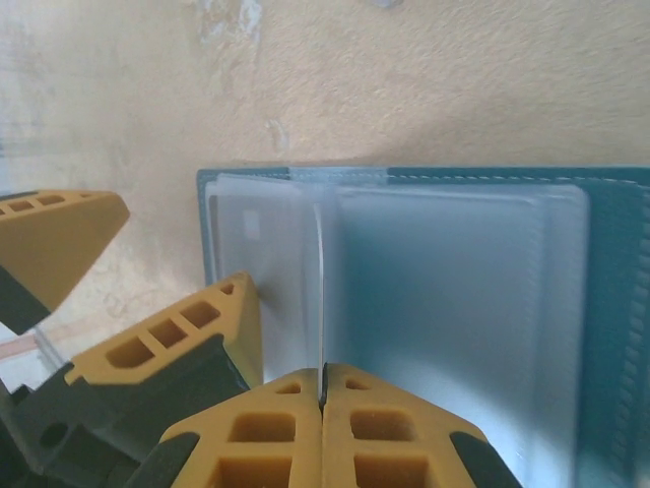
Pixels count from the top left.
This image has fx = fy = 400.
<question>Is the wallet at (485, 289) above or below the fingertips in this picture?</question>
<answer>Above.</answer>
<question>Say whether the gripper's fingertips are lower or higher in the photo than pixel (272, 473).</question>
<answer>Higher.</answer>
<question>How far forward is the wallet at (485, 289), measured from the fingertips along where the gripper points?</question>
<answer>Roughly 0.5in.</answer>
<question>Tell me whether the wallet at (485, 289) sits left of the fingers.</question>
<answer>No.</answer>
